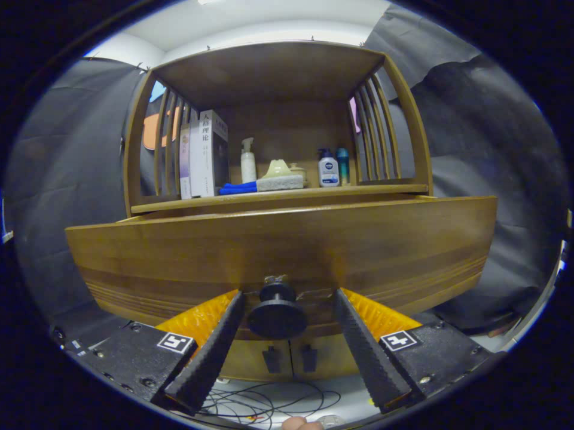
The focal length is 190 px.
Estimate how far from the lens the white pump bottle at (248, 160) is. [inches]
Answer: 21.9 in.
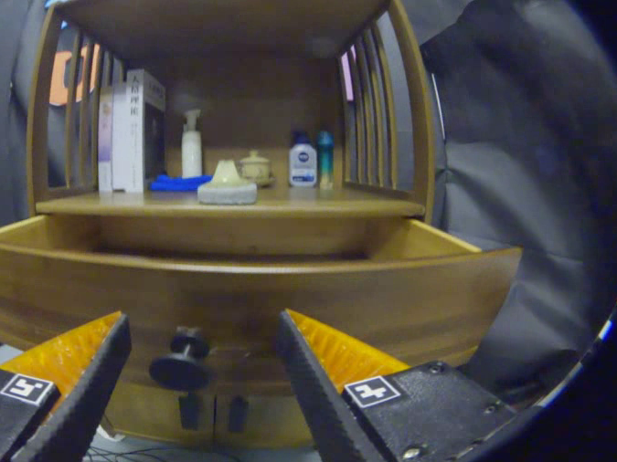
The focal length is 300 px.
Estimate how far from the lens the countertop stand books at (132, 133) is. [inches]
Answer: 17.2 in.
